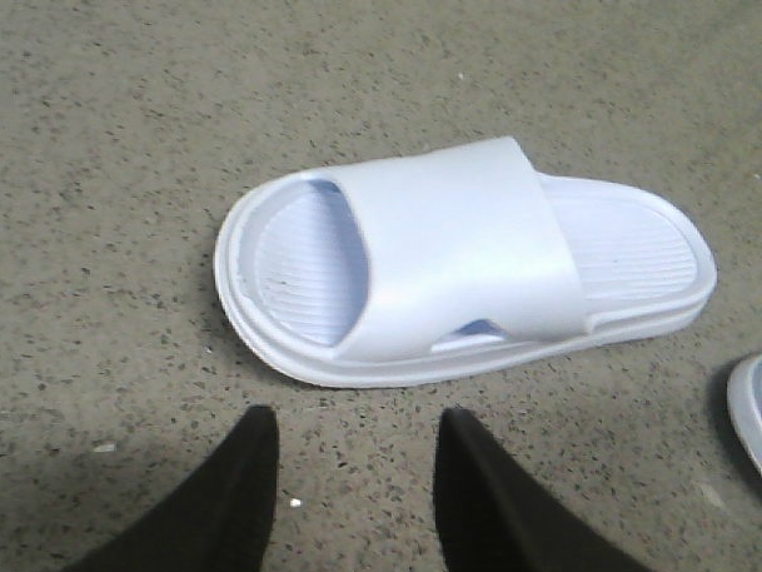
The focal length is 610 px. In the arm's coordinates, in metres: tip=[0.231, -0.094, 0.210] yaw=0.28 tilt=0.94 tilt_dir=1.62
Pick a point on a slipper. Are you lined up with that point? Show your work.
Slipper: pixel (449, 263)
Spot straight below the gripper: (257, 533)
Gap right in the image ~ 0.050 m
Gap up in the image ~ 0.084 m
Image right, in the arm's axes = (cos(yaw), sin(yaw)) = (cos(0.28), sin(0.28)) = (0.961, 0.276)
Image up, in the arm's axes = (-sin(yaw), cos(yaw)) = (-0.276, 0.961)
Move = gap right * image right + gap up * image up = 0.050 * (0.961, 0.276) + 0.084 * (-0.276, 0.961) = (0.025, 0.095) m
Goal = tip + move = (0.231, -0.094) + (0.025, 0.095) = (0.256, 0.001) m
Distance to move = sqrt(0.025**2 + 0.095**2) = 0.098 m
Lined up (within 0.02 m)? 0.098 >= 0.02, so no
